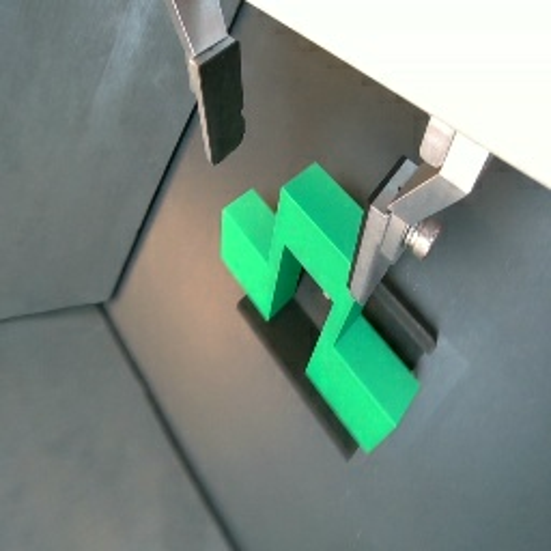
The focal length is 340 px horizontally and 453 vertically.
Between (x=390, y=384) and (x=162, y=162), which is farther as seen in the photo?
(x=162, y=162)

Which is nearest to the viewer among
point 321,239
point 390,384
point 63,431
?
point 321,239

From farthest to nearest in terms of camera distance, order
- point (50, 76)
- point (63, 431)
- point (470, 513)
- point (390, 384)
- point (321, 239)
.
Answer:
point (63, 431), point (50, 76), point (470, 513), point (390, 384), point (321, 239)

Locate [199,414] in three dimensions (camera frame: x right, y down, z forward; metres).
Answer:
(-0.071, 0.105, 0.336)

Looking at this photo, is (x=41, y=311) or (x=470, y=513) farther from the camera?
(x=41, y=311)

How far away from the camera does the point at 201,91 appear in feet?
0.46

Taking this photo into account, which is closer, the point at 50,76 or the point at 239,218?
the point at 239,218

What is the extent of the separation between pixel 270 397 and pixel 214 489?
99 millimetres

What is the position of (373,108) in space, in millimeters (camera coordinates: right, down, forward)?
(80, -96, 256)

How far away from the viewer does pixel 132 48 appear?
304 millimetres

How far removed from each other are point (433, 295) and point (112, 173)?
1.006 ft

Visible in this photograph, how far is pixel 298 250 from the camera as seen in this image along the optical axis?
200mm

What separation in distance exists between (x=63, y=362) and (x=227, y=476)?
0.673 ft

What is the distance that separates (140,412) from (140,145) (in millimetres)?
207

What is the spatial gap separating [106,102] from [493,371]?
361 mm

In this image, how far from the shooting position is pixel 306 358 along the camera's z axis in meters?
0.26

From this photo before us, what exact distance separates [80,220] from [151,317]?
0.11 meters

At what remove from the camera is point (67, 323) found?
1.269 feet

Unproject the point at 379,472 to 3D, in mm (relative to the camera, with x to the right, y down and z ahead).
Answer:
(84, 113, 255)

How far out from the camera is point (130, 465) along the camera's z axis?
0.33 m

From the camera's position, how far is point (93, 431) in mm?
340

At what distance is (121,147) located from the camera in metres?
0.33

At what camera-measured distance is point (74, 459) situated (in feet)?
1.07
